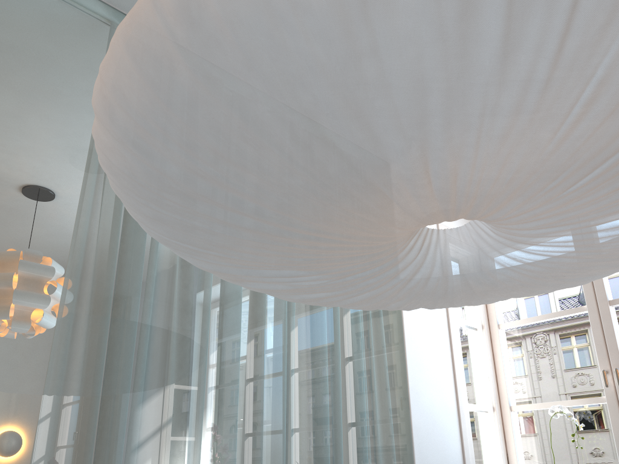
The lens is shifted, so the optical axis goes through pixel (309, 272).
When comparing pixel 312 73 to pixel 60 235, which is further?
pixel 60 235

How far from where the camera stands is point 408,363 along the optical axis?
287 centimetres

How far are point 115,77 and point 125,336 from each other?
1170 millimetres

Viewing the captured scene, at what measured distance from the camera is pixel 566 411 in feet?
9.74

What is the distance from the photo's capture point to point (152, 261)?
196 centimetres

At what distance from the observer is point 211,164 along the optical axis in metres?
0.86

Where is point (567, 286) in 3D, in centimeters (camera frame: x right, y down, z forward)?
(68, 4, 141)

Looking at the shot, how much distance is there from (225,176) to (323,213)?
18 cm

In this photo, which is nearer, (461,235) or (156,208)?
(156,208)

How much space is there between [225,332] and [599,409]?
203ft

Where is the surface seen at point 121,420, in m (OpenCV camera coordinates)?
(-0.61, 0.48, 1.73)

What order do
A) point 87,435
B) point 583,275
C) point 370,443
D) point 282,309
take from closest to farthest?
point 583,275
point 87,435
point 282,309
point 370,443

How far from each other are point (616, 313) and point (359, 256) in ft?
204

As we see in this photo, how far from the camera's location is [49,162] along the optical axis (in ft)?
5.89

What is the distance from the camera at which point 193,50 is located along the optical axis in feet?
2.33

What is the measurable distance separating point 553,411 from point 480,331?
1872 centimetres

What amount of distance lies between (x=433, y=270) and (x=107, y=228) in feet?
3.86

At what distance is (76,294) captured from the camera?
1.74 metres

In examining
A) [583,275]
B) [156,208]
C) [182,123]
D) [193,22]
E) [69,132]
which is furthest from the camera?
[69,132]

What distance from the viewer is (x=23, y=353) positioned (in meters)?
1.58

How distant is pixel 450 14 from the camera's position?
0.61 meters

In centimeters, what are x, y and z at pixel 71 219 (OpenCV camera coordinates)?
(-80, -18, 179)

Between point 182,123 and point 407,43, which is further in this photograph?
point 182,123
